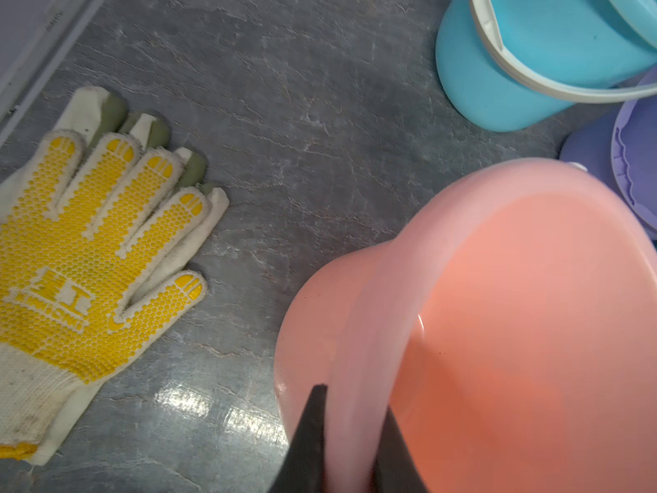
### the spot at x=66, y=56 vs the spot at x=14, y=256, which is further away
the spot at x=66, y=56

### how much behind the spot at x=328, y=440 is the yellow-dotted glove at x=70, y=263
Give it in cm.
16.1 cm

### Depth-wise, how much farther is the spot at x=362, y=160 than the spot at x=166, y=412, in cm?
6.1 cm

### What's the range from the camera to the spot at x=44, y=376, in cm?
21.5 cm

